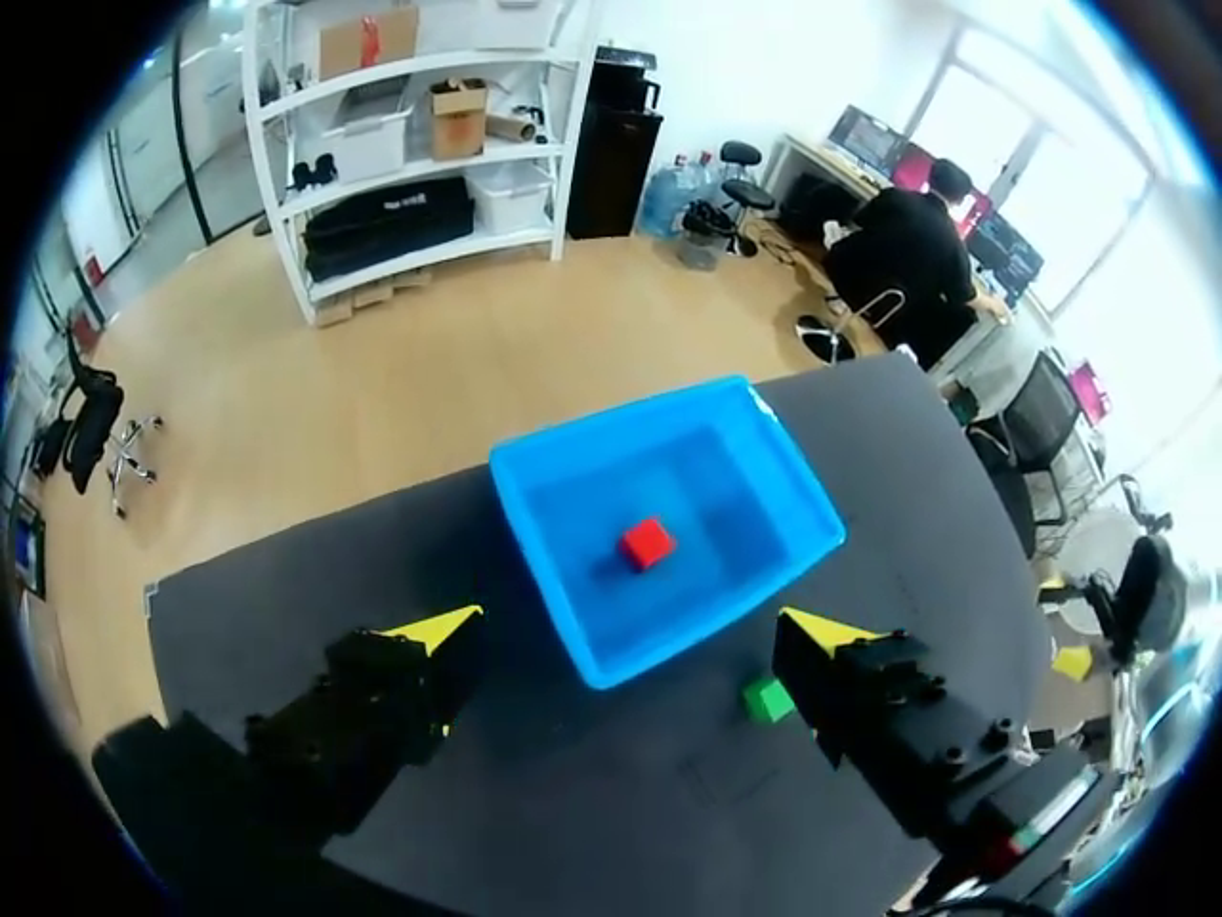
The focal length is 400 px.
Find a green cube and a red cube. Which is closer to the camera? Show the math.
Green cube: at (766, 696), depth ≈ 25.3 cm
Red cube: at (646, 543), depth ≈ 28.6 cm
Depths: 25.3 < 28.6
Closer: green cube
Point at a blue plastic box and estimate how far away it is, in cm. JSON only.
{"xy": [701, 459], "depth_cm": 36.7}
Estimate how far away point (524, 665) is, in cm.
25.9
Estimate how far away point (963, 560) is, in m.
0.394
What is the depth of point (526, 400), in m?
1.216
